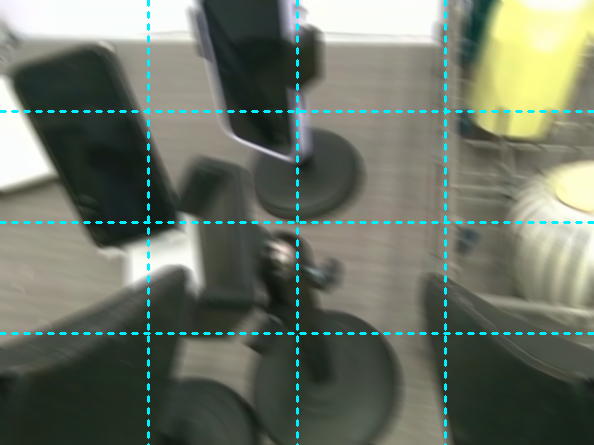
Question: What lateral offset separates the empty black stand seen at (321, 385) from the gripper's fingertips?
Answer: Maybe 0.4 in to the right.

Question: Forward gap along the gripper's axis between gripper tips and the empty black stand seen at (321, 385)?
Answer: 1.7 in.

